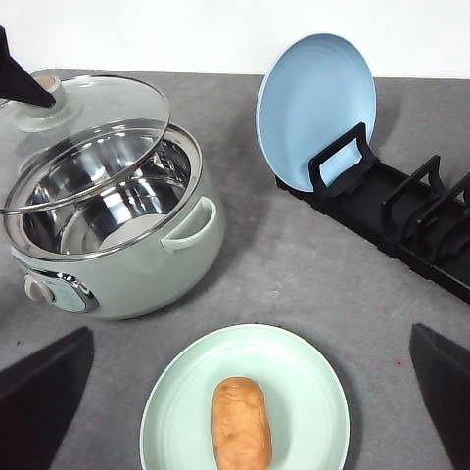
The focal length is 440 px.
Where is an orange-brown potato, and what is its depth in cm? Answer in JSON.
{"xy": [242, 443], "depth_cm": 38.5}
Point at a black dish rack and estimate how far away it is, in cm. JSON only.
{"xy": [401, 208], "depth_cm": 57.3}
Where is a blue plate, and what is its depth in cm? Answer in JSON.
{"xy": [316, 92], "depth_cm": 59.5}
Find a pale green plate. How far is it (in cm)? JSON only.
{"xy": [305, 401], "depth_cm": 44.1}
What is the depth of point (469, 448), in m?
0.09
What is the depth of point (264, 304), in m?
0.53
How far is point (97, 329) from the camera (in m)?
0.55
